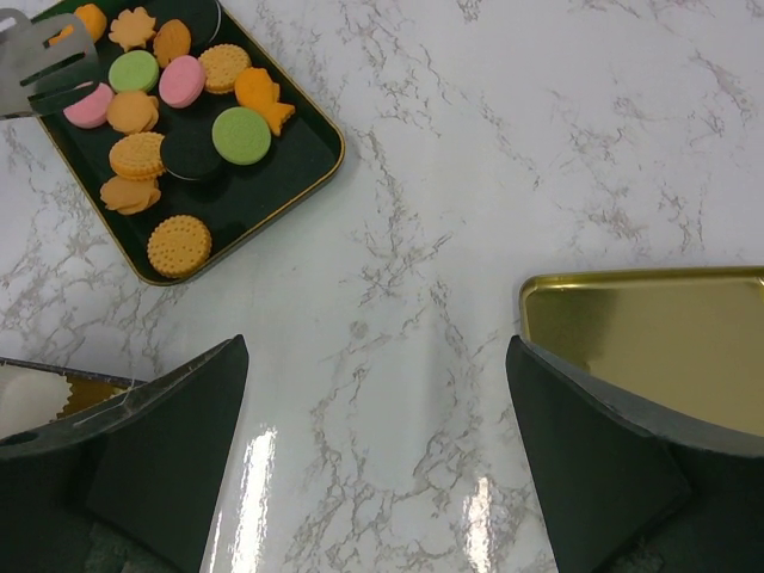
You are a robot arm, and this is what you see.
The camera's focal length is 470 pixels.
Which way the glossy gold metal tin at (675, 337) moves to reach the orange fish at (258, 92), left or right in the image: left.
Which way the green cookie at (240, 128) moves to reach the glossy gold metal tin at (675, 337), left or right in the image: right.
the on-screen vertical direction for getting the orange fish at (258, 92) to the glossy gold metal tin at (675, 337) is down
For the green cookie at (240, 128) versus the glossy gold metal tin at (675, 337) in the camera frame, the vertical direction is up.
